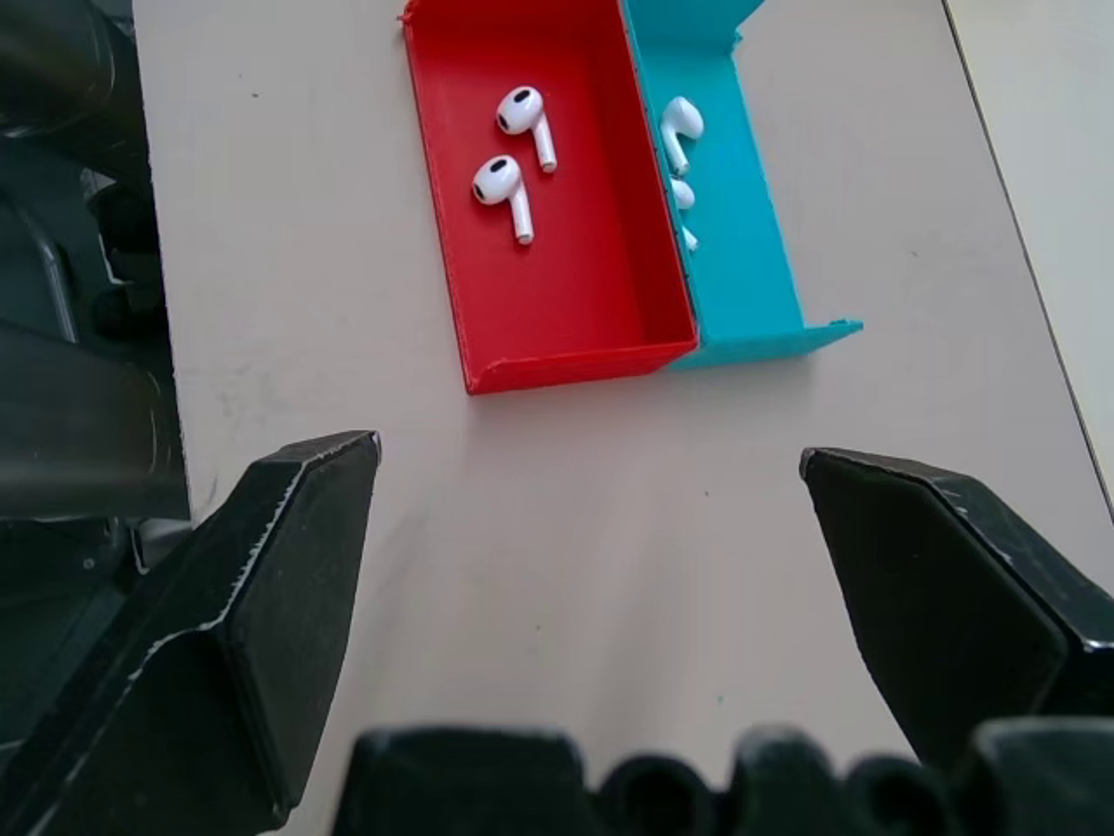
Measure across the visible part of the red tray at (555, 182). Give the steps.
Real span ≈ 7.8 cm
Opposite edges: (434, 203), (655, 165)
Span in pixels = √((655 - 434)² + (203 - 165)²) = 224 px
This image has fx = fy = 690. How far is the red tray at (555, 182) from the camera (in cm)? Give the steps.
Distance from the camera = focal length × real span / span in pixels = 690 × 7.8 / 224 = 24.0 cm
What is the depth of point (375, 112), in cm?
24.0
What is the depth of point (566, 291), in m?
0.24
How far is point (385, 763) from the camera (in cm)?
4.9
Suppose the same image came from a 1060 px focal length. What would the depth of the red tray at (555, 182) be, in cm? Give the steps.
Distance from the camera = focal length × real span / span in pixels = 1060 × 7.8 / 224 = 36.9 cm
